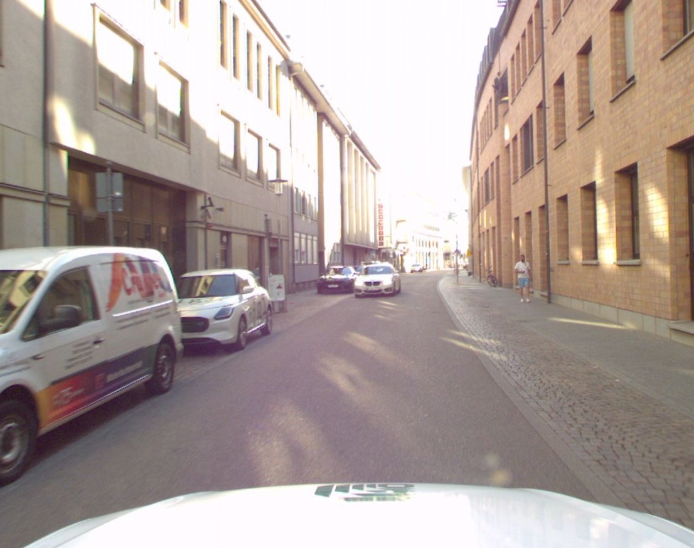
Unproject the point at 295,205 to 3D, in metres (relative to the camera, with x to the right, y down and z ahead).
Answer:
(-2.70, -3.56, 32.07)

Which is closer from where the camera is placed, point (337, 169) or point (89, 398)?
point (89, 398)

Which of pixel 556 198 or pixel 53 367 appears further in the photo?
pixel 556 198

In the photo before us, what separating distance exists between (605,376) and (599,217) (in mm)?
8516

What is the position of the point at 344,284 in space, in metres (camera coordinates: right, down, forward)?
(-0.11, 0.51, 31.04)

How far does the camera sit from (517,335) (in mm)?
12213

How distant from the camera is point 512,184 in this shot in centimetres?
2894

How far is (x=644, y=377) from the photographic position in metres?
7.78

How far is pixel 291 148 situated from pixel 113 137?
1807cm

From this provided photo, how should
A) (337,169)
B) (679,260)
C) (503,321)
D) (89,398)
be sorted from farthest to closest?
(337,169)
(503,321)
(679,260)
(89,398)

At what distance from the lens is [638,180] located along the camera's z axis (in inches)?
490

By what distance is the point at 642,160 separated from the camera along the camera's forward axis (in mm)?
12210

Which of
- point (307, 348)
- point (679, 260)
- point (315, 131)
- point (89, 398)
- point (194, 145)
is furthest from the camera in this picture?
point (315, 131)

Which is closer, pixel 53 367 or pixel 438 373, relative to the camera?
pixel 53 367

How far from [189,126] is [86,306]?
13.5 metres

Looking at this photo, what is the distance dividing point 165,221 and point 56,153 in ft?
20.2

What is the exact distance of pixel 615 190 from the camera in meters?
14.0

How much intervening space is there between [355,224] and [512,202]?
23.4 metres

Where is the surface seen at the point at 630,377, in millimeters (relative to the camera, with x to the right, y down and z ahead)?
(3638, 1301, 7803)

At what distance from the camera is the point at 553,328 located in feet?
44.1

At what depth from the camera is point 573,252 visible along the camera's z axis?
18.0 meters

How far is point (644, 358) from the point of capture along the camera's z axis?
912 cm

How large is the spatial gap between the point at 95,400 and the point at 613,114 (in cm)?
1278
